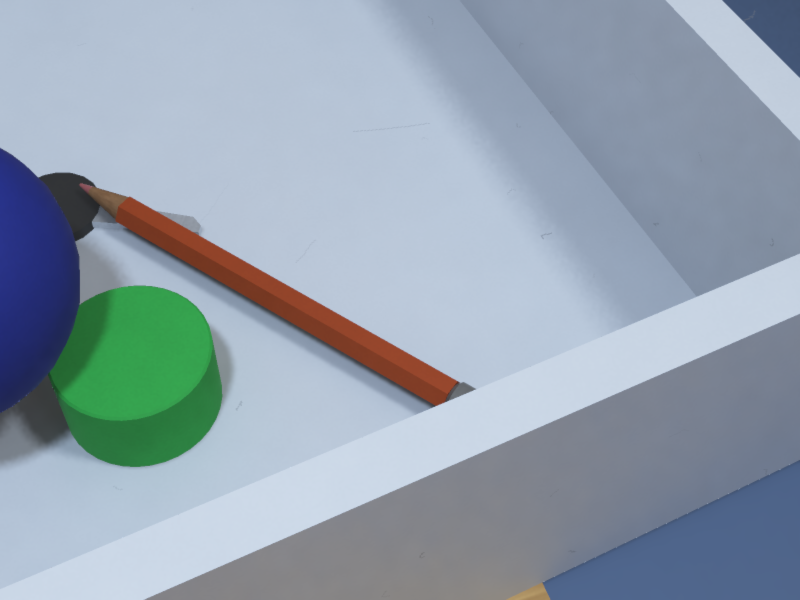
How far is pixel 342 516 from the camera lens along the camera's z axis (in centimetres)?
21.2

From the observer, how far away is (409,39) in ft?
1.287

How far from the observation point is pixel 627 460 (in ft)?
0.829

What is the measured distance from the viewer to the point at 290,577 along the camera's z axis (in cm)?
22.1

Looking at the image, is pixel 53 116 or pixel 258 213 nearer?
pixel 258 213

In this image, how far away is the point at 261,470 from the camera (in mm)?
298

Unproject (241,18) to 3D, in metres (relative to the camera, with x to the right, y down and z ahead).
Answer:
(-0.051, -0.091, 0.398)

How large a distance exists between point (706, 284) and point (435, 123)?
97 mm

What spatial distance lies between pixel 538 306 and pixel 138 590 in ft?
0.511

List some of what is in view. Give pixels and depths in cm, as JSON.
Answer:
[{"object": "cylinder", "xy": [138, 376], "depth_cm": 28.7}]

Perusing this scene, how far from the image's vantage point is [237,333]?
322mm

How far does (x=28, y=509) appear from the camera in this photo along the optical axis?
0.956 feet

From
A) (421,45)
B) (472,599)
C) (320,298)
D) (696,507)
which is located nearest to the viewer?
(472,599)

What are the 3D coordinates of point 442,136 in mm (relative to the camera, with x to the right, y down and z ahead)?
(13, -49, 366)

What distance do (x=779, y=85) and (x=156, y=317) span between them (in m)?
0.154

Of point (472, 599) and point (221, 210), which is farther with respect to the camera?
point (221, 210)

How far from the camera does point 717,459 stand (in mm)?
277

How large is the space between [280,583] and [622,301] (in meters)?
0.145
